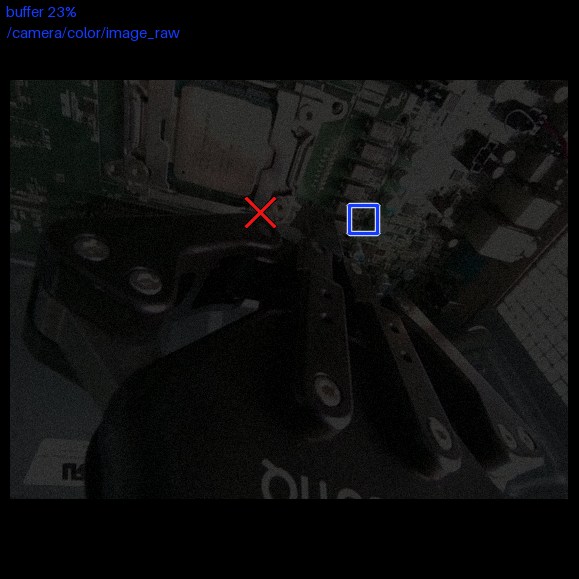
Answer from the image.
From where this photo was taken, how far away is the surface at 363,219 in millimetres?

197 mm

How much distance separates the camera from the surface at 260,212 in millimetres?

183 mm

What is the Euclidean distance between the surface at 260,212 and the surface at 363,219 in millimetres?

59 mm

